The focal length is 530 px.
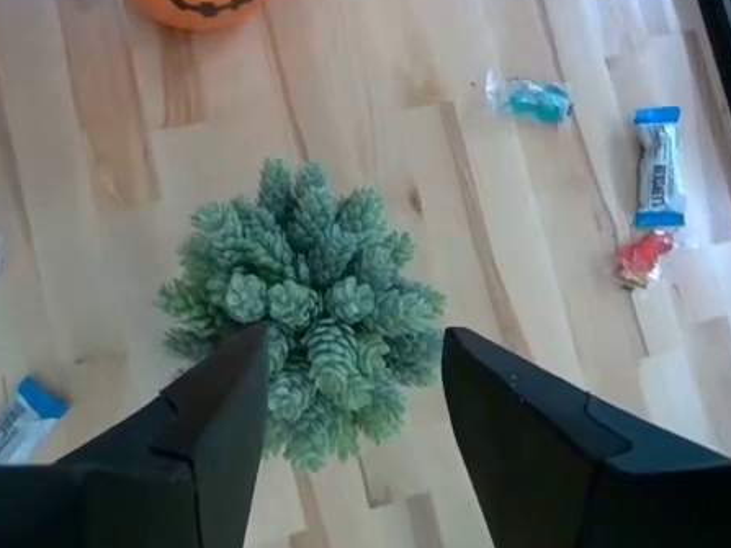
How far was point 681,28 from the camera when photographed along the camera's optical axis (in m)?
0.445

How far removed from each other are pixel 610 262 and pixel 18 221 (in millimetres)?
418

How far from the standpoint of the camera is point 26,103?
332 millimetres

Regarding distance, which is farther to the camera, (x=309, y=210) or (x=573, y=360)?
(x=573, y=360)

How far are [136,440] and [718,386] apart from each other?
473 millimetres

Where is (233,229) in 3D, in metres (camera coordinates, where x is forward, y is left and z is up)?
(0.238, 0.060, 0.020)

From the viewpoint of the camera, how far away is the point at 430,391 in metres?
0.377

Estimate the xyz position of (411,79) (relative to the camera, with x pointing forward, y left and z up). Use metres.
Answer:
(0.392, -0.033, 0.142)

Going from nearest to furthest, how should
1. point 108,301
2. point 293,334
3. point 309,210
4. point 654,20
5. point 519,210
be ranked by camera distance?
point 293,334 < point 309,210 < point 108,301 < point 519,210 < point 654,20

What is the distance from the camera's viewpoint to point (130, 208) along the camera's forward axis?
13.44 inches

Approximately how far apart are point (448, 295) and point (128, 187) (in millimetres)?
232

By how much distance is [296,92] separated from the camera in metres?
0.372

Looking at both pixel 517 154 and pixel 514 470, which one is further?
pixel 517 154

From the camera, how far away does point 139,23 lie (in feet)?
1.154

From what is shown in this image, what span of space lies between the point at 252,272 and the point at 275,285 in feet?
0.043

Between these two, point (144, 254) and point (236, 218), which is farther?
point (144, 254)

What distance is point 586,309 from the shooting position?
0.408 metres

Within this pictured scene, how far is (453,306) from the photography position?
0.386 metres

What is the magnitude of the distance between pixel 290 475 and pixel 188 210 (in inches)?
7.45

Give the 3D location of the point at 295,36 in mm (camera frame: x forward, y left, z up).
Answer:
(375, 51, 170)

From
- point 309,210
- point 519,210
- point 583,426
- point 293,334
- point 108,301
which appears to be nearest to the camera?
point 583,426

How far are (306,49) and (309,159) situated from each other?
0.080 m

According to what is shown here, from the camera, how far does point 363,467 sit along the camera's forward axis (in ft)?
1.189
